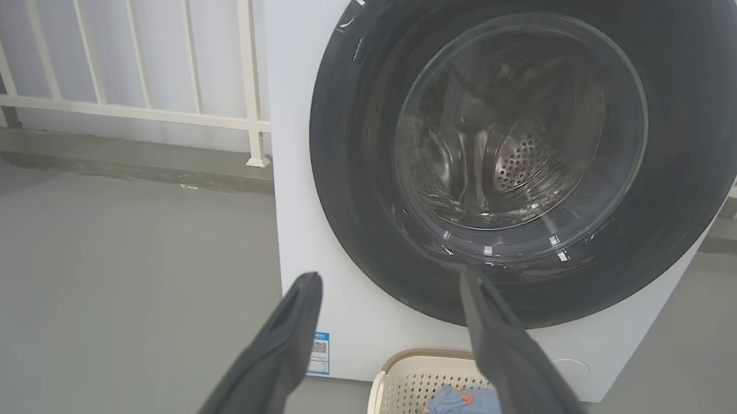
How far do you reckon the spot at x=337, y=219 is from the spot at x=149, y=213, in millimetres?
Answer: They're about 935mm apart.
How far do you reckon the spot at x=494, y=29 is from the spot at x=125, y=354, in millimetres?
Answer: They're about 793mm apart.
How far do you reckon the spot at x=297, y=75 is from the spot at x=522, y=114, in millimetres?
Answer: They're about 272mm apart.
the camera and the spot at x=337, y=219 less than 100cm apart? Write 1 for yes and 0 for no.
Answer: 1
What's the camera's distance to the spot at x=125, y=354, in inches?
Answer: About 26.3in from the camera.
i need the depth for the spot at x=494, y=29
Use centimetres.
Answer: About 36.3cm from the camera.
